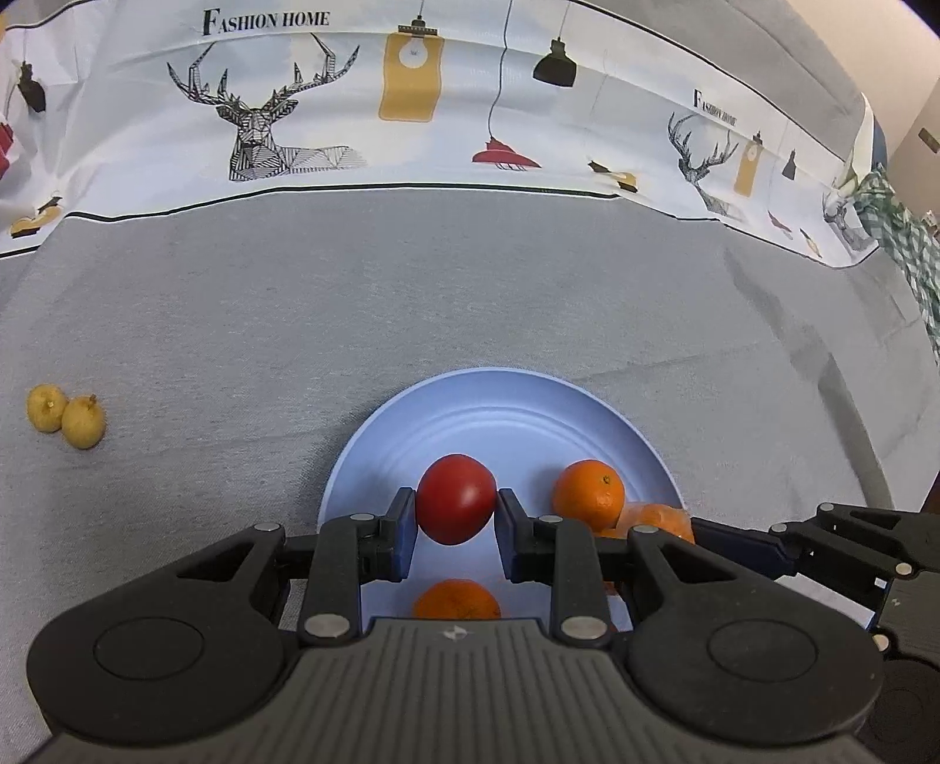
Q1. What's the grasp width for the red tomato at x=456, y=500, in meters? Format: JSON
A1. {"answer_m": 0.027}

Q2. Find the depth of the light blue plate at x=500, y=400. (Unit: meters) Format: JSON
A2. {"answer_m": 0.241}

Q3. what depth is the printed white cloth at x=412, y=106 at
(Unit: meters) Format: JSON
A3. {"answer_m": 0.383}

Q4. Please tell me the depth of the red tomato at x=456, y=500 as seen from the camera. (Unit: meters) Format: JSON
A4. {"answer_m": 0.141}

